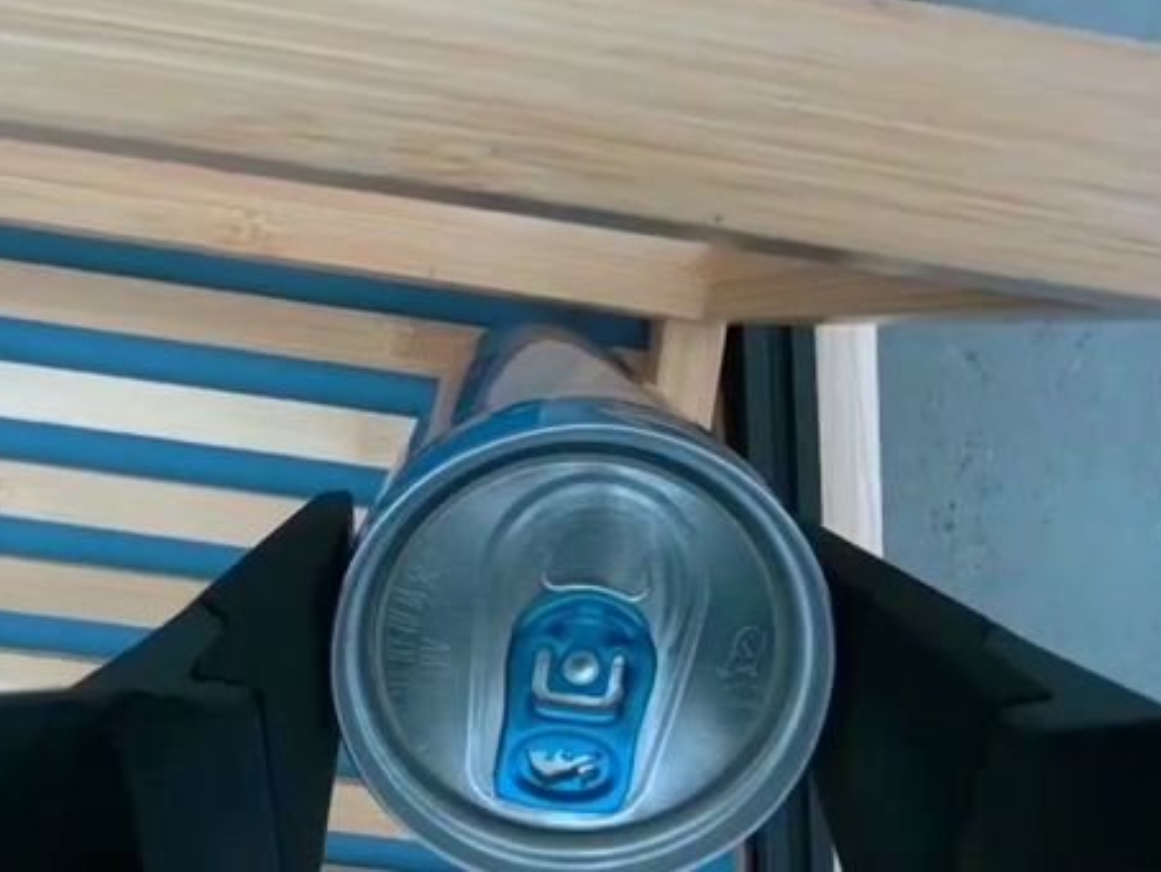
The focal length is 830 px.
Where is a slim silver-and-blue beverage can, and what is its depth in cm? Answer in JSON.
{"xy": [584, 630], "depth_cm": 9.0}
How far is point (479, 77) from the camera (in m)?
0.06
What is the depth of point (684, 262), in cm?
20.5
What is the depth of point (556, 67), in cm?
6.2
